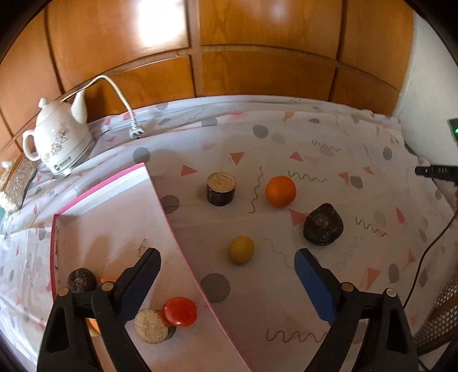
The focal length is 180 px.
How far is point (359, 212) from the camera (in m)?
0.213
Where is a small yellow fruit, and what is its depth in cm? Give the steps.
Position in the image: (241, 249)
Endpoints: (240, 265), (242, 235)
Size in the image = √((242 − 240)² + (265 − 235)²) = 30 px
Actual size ≈ 3.0 cm
Distance from the camera = focal length × actual size / size in the image = 180 × 3.0 / 30 = 18.0 cm
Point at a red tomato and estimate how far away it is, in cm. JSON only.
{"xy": [180, 311], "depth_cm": 12.4}
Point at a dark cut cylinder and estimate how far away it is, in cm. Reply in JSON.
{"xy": [221, 188], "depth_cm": 20.7}
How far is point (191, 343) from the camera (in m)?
0.121
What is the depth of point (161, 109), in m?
0.364
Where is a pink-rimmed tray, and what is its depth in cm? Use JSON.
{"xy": [120, 217], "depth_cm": 20.7}
